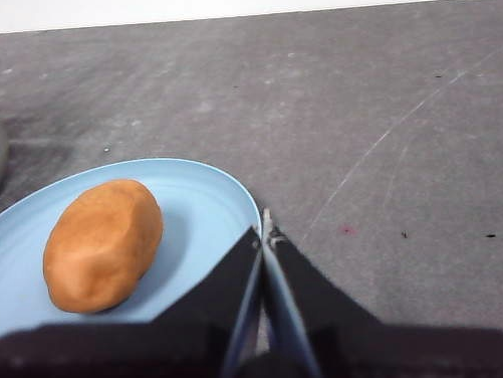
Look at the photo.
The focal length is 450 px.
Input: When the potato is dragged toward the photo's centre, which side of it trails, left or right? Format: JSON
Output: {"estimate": "left"}
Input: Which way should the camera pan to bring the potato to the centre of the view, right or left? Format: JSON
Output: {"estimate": "left"}
